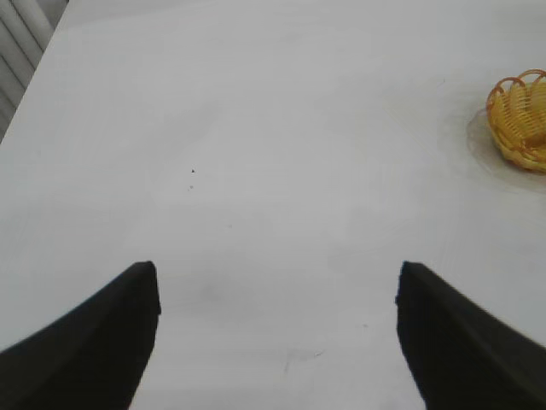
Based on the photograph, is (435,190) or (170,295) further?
(435,190)

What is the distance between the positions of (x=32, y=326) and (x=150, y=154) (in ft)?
0.644

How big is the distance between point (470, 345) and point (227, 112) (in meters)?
0.453

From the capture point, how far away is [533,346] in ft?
0.265

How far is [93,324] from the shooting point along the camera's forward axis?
8.7cm

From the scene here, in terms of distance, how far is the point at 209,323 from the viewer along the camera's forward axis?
1.172ft

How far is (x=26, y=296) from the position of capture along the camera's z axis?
378mm

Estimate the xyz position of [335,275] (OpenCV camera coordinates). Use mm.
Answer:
(49, 70, 380)

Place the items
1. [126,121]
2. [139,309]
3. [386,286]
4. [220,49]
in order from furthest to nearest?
[220,49] > [126,121] > [386,286] > [139,309]

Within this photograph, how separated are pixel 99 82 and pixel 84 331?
0.515m

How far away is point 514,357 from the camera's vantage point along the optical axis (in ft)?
0.249

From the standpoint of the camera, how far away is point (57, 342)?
81mm

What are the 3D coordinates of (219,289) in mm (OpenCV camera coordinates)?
(-50, 81, 375)

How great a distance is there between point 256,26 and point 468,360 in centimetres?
59.0

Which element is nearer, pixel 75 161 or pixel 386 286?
pixel 386 286

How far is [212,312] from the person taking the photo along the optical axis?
362 mm

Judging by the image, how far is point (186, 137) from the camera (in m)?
0.485

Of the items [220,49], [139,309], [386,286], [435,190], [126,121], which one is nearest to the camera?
[139,309]

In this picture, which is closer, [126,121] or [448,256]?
[448,256]

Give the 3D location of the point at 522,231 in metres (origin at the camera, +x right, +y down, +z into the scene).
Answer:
(0.221, 0.034, 0.403)

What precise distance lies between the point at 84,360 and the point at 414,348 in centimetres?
7.6

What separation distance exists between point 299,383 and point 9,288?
260mm

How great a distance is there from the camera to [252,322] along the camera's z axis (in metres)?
0.356
